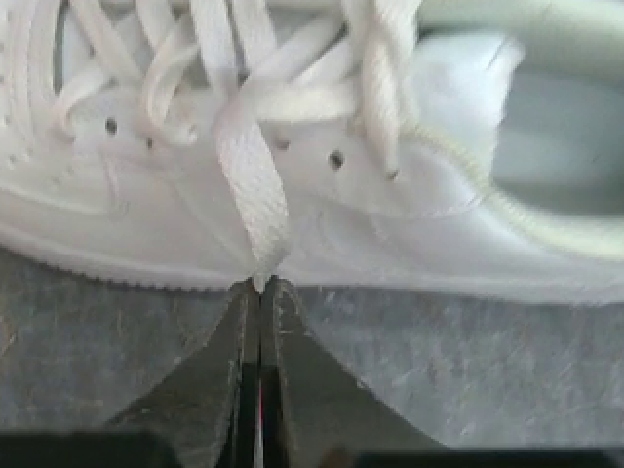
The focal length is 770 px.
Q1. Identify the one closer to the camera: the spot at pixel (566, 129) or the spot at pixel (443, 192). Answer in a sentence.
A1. The spot at pixel (443, 192) is nearer the lens.

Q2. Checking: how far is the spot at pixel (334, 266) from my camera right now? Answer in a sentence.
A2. It's 203 millimeters away.

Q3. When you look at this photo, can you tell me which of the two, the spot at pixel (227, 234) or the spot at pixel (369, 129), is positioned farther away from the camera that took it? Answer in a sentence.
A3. It would be the spot at pixel (227, 234).

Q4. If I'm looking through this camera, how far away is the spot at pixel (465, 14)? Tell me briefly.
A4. Approximately 171 millimeters.

